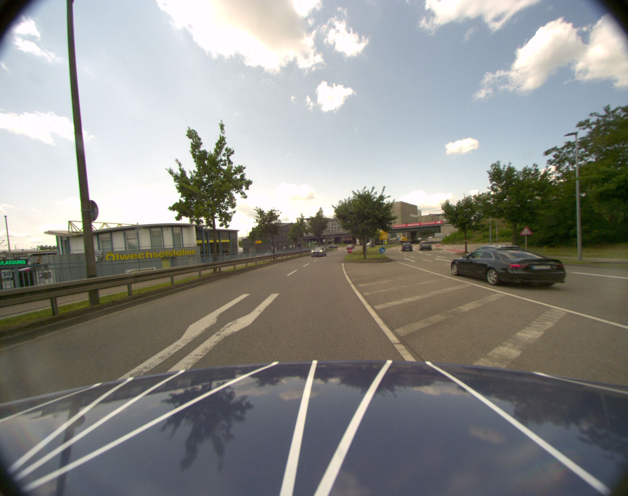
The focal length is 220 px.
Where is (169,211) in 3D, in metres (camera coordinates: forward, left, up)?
(12.60, 8.30, 2.24)

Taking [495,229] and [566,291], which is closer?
[566,291]

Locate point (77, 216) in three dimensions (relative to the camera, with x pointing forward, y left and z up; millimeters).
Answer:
(5973, 6450, 920)

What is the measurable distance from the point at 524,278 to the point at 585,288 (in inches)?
49.6

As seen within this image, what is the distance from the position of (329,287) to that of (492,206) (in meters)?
21.3

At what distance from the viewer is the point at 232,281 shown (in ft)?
38.2

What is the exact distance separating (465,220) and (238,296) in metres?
31.6

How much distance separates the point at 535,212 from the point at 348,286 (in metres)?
20.0

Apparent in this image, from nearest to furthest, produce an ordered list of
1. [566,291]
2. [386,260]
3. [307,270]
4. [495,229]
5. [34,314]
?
1. [566,291]
2. [34,314]
3. [307,270]
4. [386,260]
5. [495,229]

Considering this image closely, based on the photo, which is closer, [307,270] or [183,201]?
[183,201]

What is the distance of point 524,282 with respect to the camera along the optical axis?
659cm

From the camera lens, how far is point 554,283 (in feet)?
18.7

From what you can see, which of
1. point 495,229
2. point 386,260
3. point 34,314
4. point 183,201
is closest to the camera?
point 34,314

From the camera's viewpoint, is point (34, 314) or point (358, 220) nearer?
point (34, 314)

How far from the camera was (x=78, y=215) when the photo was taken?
19.2ft

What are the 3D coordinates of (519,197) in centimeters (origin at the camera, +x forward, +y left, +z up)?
(1931, -1790, 466)

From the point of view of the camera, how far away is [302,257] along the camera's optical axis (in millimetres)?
32034

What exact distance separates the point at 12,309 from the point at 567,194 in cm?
3972

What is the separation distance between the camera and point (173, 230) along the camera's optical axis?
91.4ft

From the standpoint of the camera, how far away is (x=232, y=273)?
13.4 meters

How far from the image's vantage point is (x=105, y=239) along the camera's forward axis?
2423 centimetres

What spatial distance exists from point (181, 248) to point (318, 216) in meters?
27.9

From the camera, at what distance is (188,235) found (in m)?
30.3
